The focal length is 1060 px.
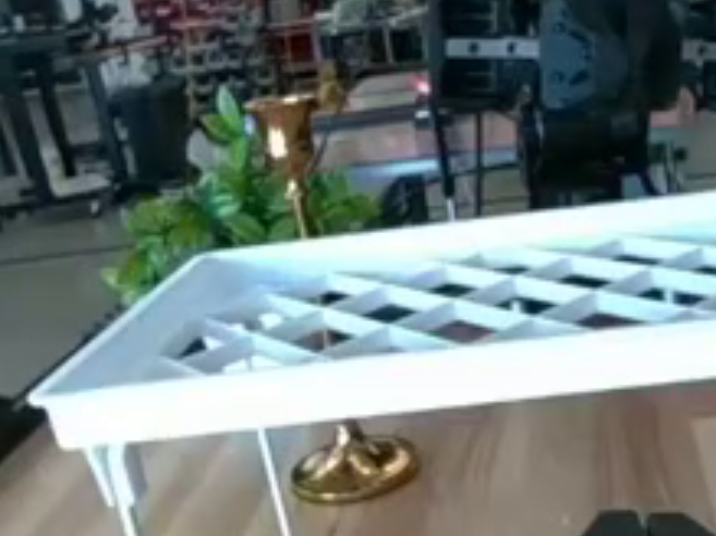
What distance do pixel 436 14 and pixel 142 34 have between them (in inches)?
150.06

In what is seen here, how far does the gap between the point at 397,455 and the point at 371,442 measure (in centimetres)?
1.8

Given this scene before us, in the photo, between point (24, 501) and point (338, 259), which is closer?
point (338, 259)

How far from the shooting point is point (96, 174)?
4.484m

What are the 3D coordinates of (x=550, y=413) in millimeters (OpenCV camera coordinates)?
(108, 81, 585)

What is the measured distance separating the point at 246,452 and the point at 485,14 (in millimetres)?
278

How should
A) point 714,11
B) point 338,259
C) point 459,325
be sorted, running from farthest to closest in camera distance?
point 714,11 > point 338,259 > point 459,325

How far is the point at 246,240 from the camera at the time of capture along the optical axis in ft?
2.279

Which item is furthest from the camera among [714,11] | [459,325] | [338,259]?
[714,11]

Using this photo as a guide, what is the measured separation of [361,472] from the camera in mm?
549

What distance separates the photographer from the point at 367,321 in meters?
0.330

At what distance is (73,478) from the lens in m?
0.641

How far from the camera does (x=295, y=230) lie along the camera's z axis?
27.63 inches

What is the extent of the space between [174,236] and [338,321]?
15.42 inches

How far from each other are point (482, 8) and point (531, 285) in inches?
11.33

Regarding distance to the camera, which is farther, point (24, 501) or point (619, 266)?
point (24, 501)

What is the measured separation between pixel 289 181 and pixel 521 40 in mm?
179

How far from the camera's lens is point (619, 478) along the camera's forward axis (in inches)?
19.31

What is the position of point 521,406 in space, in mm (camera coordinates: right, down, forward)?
(94, 79, 599)

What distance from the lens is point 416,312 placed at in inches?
13.01

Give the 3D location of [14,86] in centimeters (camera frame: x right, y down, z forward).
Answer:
(-127.3, -67.2, 444.0)

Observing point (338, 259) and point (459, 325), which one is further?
point (338, 259)

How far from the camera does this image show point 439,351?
0.860ft
